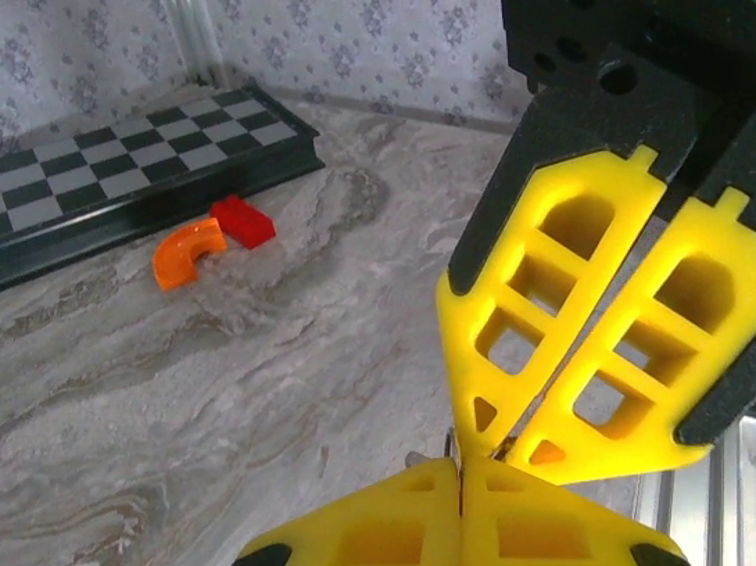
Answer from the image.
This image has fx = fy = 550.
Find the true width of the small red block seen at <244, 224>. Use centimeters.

~3.5 centimeters

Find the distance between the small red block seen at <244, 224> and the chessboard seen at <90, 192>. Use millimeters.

~154 millimeters

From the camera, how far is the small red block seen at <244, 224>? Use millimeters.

~516 millimeters

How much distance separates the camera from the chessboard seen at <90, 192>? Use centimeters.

~51.9 centimeters

